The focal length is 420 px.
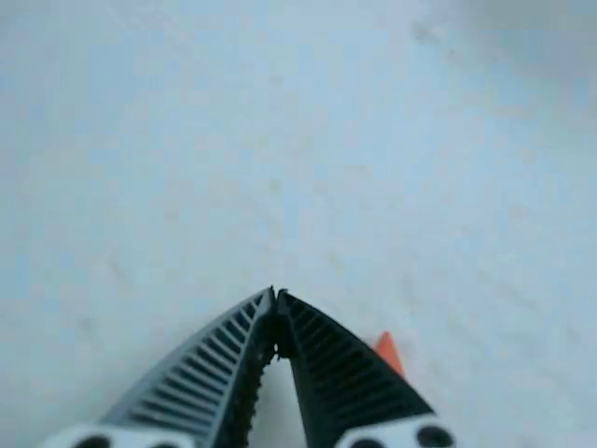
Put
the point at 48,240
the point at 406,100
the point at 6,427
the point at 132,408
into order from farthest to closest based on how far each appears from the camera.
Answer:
the point at 406,100 → the point at 48,240 → the point at 6,427 → the point at 132,408

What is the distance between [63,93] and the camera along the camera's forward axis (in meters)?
0.18

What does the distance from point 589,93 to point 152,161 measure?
192mm

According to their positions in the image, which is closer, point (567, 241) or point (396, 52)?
point (567, 241)

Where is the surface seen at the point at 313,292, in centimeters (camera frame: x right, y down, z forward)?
(0.5, 2.3, 14.5)

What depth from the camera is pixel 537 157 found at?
0.569 ft

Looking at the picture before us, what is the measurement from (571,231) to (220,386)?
0.464ft

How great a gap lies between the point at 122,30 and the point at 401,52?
130 millimetres

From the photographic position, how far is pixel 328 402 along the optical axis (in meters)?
0.09

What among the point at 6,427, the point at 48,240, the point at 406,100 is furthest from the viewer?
the point at 406,100

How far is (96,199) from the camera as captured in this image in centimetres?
15.7

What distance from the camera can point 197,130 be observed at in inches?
6.84

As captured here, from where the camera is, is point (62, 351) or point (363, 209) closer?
point (62, 351)

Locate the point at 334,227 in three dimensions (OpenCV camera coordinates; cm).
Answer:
(1.3, 0.1, 15.6)

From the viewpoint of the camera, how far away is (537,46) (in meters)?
0.20

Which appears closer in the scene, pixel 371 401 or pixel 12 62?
pixel 371 401

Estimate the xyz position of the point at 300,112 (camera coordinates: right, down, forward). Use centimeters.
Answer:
(0.1, -4.8, 18.0)

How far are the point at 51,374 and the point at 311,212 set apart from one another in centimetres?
9.9

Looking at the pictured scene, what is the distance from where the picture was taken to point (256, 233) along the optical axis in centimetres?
15.3

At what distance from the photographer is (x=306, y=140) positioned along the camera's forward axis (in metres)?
0.17

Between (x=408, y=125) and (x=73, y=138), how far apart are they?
137 millimetres

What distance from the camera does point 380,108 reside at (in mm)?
183
